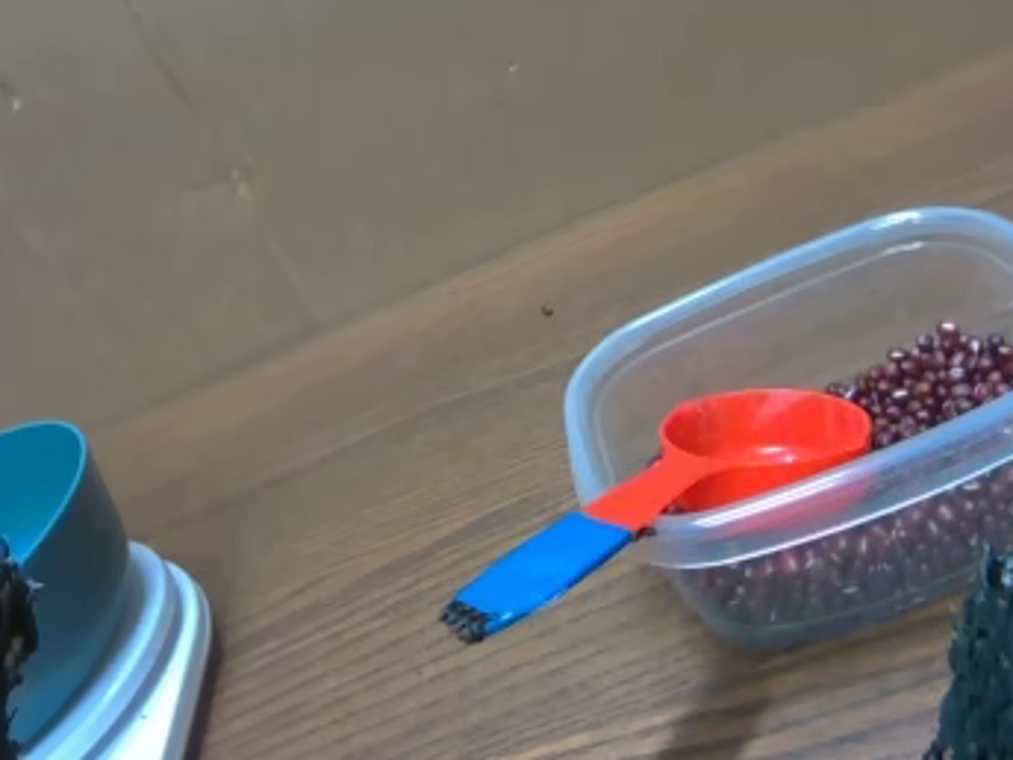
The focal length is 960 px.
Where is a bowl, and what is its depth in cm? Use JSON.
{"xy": [799, 564], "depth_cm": 25.8}
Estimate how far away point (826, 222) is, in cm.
49.9
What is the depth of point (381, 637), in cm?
37.1
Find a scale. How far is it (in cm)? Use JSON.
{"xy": [113, 743], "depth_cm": 34.3}
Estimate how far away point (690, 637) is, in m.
0.310
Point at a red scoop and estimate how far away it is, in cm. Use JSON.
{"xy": [761, 449], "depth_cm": 31.1}
